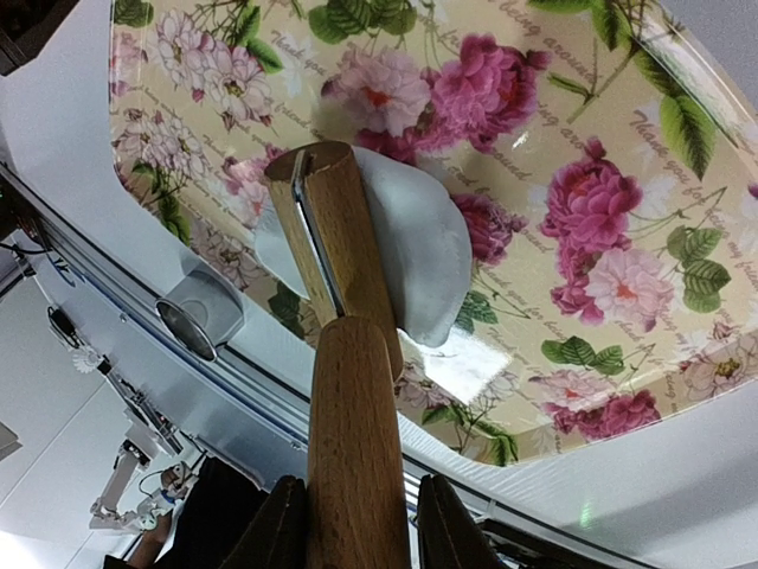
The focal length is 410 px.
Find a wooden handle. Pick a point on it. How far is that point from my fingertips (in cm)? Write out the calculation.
Where the fingertips would meet: at (379, 490), depth ≈ 9.4 cm
Wooden handle: at (357, 488), depth ≈ 8.4 cm
Ahead = object depth − fingertip depth = 8.4 − 9.4 = -1.0 cm
Right of the fingertips ≈ -0.5 cm
Down from the fingertips ≈ -0.6 cm
Total distance = √(ahead² + right² + down²) = √((-1.0)² + (-0.5)² + (-0.6)²) = 1.3 cm
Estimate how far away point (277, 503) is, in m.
0.078
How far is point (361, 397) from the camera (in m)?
0.105
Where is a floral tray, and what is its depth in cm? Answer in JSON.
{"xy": [588, 139], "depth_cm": 10.1}
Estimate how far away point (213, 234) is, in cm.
22.3
